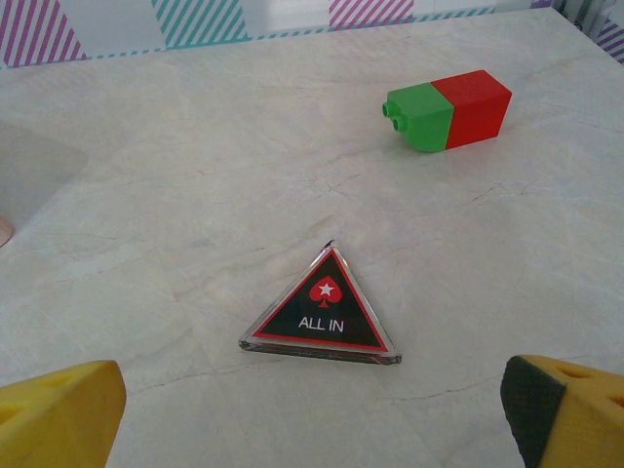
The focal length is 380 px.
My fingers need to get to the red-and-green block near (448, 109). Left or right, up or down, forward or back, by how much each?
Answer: right: 8.1 cm, up: 4.0 cm, forward: 16.8 cm
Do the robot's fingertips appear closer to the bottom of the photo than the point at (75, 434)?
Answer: no
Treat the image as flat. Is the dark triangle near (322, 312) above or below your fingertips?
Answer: above
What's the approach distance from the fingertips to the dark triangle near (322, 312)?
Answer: 7.2 cm
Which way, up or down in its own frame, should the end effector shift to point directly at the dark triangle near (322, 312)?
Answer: down
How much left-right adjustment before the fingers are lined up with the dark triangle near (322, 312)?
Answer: right: 0.5 cm
